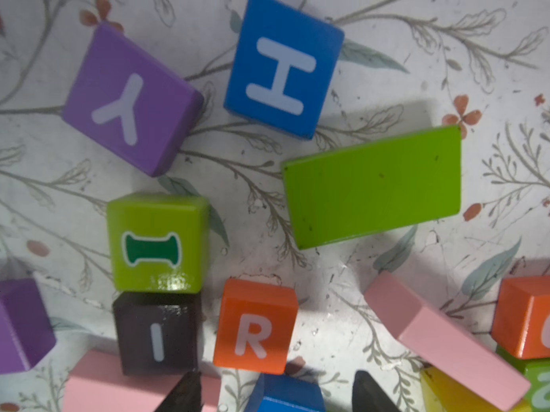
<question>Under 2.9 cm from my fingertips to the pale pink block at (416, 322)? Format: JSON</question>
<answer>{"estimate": false}</answer>
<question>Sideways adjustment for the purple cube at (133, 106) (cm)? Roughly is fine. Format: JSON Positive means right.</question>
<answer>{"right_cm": -5}</answer>
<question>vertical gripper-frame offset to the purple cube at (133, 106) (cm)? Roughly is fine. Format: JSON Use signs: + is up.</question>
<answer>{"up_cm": 8}</answer>
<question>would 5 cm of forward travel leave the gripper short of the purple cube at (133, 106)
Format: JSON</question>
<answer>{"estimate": false}</answer>
